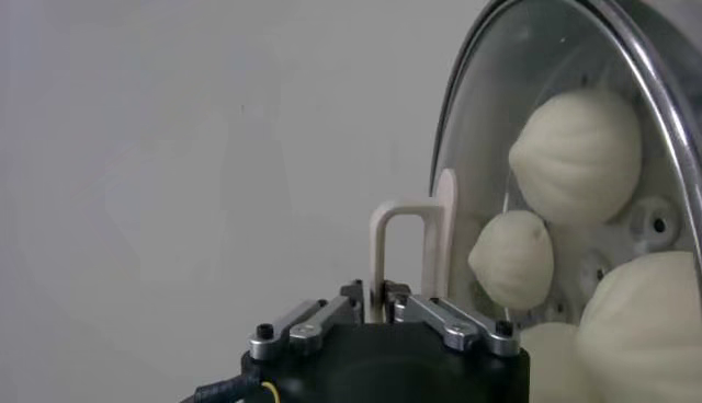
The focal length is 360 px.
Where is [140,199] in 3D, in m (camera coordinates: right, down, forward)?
(-0.311, -0.011, 0.531)

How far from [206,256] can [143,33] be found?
329 mm

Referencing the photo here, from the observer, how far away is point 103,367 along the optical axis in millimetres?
562

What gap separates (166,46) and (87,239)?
12.14 inches

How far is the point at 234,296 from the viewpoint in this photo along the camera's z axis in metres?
0.547

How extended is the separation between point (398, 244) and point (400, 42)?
28.8 cm

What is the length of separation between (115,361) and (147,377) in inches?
2.15

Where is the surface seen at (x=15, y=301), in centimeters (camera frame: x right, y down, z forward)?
(-51.5, 14.5, 55.2)

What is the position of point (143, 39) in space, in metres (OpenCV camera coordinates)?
(-0.293, -0.236, 0.505)

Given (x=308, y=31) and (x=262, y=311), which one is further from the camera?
(x=262, y=311)

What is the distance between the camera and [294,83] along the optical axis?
1.667 feet

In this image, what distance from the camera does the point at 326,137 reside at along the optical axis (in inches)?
20.43

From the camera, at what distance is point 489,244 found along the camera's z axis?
0.936ft

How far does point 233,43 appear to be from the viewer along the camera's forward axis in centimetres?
50.0

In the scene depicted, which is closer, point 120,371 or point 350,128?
point 350,128

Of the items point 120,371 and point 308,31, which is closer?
point 308,31

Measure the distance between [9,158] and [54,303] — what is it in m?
0.226

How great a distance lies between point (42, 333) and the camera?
557 millimetres

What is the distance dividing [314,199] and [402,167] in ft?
0.446

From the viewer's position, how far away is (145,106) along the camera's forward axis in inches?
20.29

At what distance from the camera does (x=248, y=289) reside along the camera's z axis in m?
0.546
